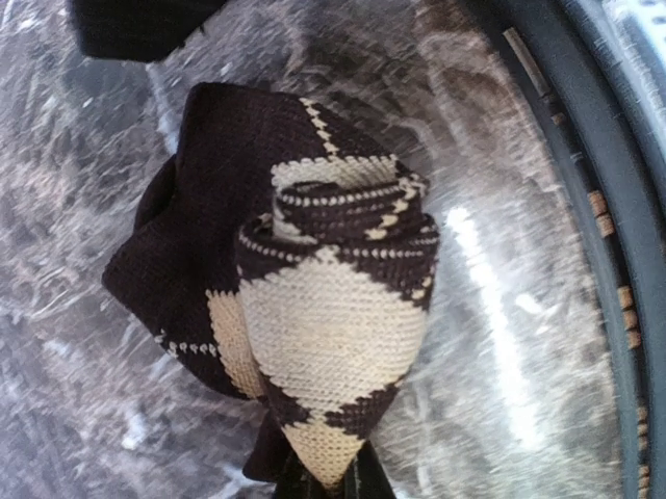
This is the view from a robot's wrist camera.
**What's the camera's distance to the brown argyle sock located at column 313, row 311?**
6.1 centimeters

**What's the camera's distance to the spot at pixel column 76, row 369?**
11.2 centimeters

**What's the camera's distance to the spot at pixel column 208, row 299?**
9.0 centimeters

**What's the camera's distance to the spot at pixel column 478, row 460?**
9.7 centimeters

